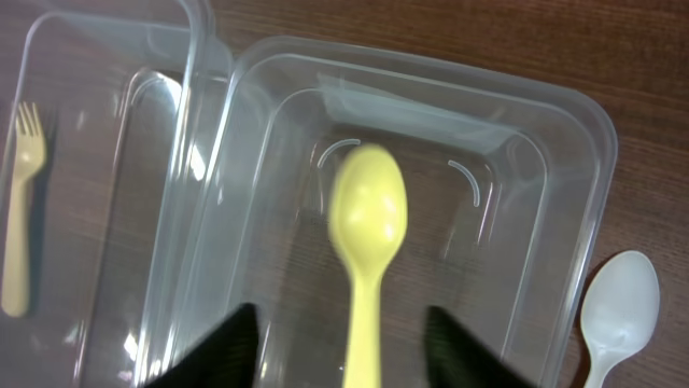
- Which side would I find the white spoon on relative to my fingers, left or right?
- right
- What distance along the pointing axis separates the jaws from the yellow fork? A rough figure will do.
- 173 millimeters
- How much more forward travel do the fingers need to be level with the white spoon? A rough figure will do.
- 76 millimeters
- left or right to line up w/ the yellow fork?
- left
